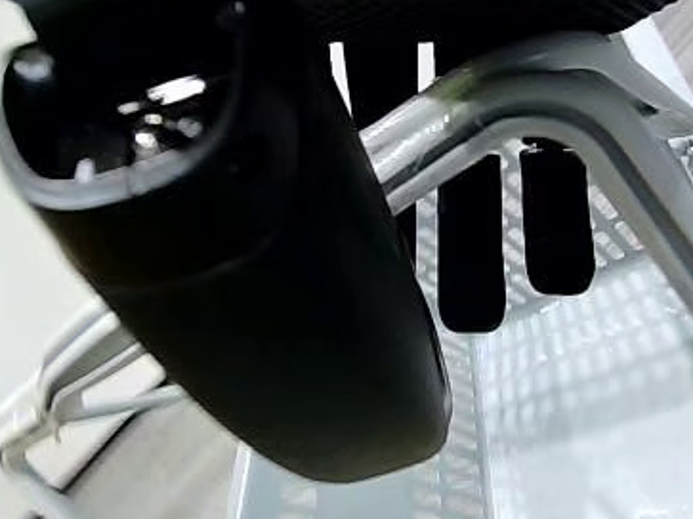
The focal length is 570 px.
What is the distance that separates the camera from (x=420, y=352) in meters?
0.07

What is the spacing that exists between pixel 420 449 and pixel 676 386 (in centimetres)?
33.9

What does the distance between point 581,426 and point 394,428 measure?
35.3 cm

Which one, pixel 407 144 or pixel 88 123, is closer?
pixel 88 123

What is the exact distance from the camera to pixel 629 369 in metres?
0.38

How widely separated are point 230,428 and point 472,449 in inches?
14.52

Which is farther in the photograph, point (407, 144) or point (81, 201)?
point (407, 144)

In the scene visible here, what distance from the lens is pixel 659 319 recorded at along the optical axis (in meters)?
0.39

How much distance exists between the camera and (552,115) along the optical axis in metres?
0.07

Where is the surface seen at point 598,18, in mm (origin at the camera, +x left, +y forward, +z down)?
(-32, 68, -31)

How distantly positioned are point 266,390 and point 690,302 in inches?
2.46

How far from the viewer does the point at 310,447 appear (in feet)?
0.26

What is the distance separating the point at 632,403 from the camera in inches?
14.57

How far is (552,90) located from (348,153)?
3.2cm

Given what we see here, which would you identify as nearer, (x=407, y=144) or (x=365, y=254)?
(x=365, y=254)

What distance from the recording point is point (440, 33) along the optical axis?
7.3 cm

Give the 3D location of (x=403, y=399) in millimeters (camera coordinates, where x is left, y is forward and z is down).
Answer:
(-8, 77, 18)

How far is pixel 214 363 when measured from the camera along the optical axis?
64 mm

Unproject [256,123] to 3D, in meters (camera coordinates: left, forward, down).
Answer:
(0.008, 0.051, -0.012)

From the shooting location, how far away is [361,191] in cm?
6.1
